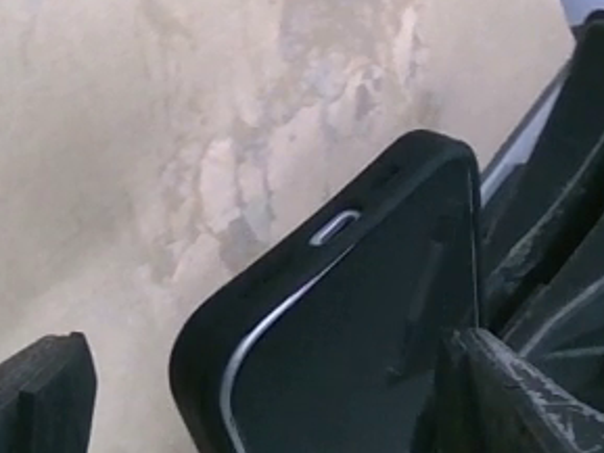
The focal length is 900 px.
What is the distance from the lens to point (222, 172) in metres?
0.416

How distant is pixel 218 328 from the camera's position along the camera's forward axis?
145mm

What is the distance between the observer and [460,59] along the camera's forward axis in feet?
1.905

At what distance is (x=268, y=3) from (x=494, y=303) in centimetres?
26.5

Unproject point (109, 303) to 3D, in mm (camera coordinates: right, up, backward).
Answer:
(-78, -31, -365)

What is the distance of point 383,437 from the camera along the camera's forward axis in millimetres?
192

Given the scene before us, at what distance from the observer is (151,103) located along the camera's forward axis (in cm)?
38.8

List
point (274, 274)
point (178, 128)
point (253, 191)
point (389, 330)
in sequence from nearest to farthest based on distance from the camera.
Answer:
point (274, 274) < point (389, 330) < point (178, 128) < point (253, 191)

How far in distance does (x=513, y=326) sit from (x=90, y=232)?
0.648ft

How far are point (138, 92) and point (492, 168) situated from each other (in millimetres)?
292

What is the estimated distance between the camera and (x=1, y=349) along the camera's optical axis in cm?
32.9

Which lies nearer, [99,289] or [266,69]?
[99,289]

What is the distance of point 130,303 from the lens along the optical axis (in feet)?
1.224

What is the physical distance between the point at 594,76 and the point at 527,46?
42.9 centimetres

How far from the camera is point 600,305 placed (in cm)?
23.6

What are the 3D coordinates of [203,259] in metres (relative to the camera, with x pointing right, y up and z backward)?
(-0.044, -0.015, -0.404)

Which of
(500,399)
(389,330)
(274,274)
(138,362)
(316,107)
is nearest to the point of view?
(500,399)

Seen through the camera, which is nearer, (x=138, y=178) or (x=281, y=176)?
(x=138, y=178)

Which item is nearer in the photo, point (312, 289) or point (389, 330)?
point (312, 289)

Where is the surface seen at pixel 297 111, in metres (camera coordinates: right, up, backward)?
(-0.002, 0.059, -0.457)

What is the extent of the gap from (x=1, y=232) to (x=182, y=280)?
88 millimetres

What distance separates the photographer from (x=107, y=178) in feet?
1.211

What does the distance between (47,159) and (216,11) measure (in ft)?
0.391
